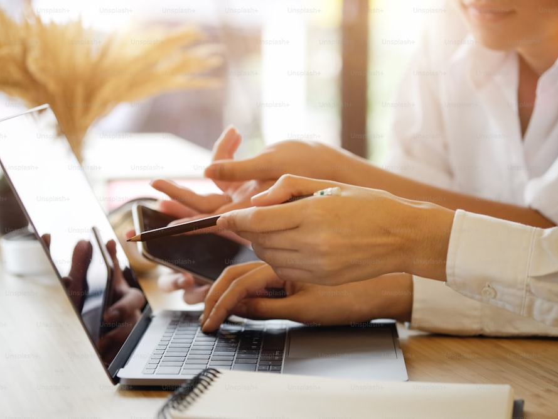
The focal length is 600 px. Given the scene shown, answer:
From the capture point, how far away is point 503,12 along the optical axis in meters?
1.12

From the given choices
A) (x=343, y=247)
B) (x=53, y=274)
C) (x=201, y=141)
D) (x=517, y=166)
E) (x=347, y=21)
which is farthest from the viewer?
(x=201, y=141)

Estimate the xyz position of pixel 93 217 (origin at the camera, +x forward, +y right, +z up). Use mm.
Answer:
(832, -258, -10)

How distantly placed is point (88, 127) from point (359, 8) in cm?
173

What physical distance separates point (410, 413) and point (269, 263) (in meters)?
0.25

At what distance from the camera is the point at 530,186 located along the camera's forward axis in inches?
44.4

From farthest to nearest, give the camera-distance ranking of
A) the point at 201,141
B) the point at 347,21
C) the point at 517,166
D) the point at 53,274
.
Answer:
1. the point at 201,141
2. the point at 347,21
3. the point at 517,166
4. the point at 53,274

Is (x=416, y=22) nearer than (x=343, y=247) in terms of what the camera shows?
No

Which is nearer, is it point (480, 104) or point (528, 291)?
point (528, 291)

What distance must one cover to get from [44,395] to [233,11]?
9.07 feet

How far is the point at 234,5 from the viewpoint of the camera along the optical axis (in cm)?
306

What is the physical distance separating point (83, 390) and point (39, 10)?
1.05 meters

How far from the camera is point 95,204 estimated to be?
874mm

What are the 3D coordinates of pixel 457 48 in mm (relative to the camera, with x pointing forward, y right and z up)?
(1415, 420, 377)

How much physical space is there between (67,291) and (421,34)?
111cm

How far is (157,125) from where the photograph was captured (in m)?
3.52

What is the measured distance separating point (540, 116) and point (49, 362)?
3.47 ft

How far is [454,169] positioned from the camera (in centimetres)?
144

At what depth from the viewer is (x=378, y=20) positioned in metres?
2.69

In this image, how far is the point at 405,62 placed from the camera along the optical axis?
2.87 m

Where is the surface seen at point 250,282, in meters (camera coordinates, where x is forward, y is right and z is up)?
(0.84, -0.04, -0.10)

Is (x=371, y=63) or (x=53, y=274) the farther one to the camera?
(x=371, y=63)

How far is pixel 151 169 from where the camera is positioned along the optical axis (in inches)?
88.4
